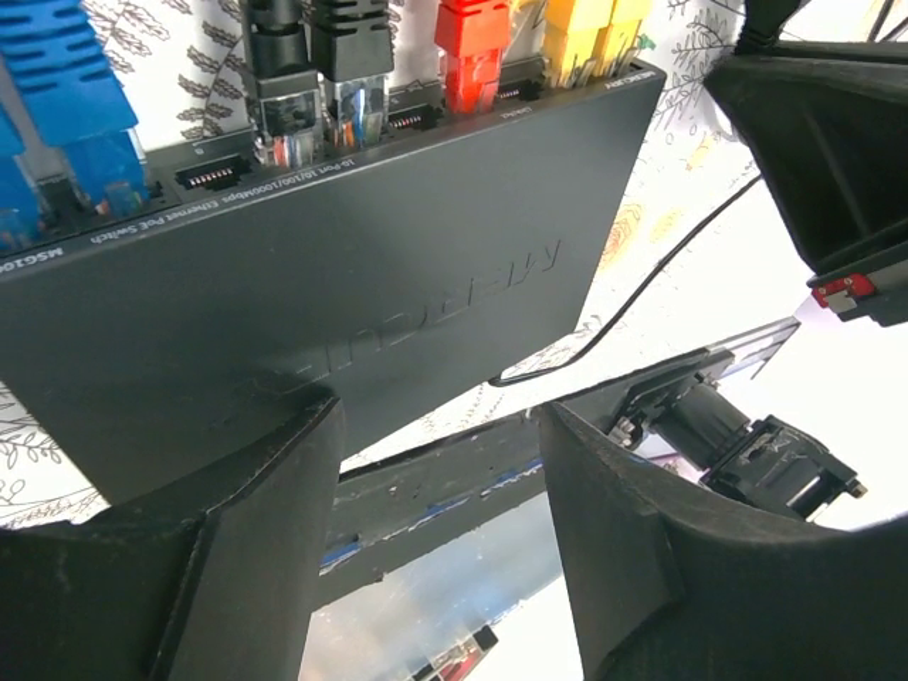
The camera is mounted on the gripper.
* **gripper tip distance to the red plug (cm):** 9.1
